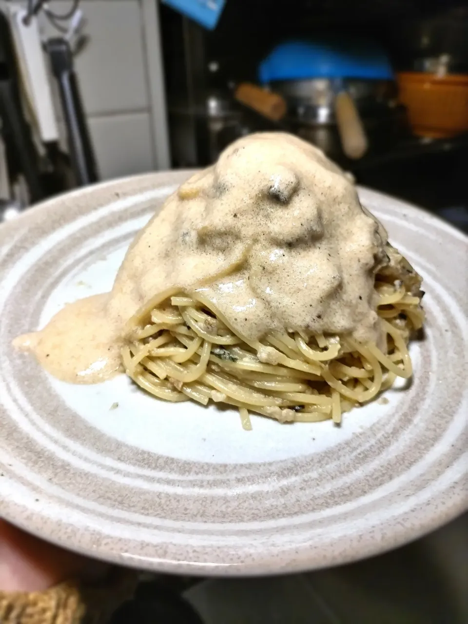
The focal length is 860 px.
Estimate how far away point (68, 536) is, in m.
0.831
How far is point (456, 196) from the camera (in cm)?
147.6
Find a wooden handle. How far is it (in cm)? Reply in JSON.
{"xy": [350, 126], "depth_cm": 134.6}
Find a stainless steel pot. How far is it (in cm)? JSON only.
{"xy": [324, 97], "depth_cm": 140.5}
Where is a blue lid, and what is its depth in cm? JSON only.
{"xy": [325, 61], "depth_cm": 140.0}
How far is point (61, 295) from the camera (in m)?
1.079
